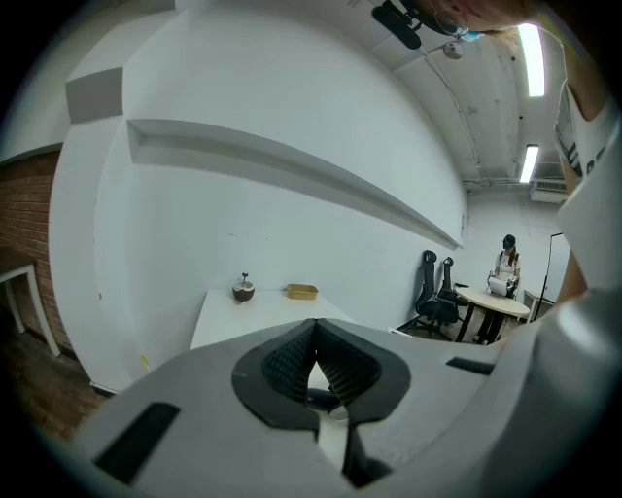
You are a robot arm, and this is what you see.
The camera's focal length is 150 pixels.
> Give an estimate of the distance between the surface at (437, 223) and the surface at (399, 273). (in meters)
0.927
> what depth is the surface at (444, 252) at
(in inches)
87.3
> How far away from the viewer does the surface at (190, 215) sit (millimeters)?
581
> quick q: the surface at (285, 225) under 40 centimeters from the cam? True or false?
False
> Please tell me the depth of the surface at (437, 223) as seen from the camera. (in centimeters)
156.4
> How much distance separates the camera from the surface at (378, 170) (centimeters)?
91.0
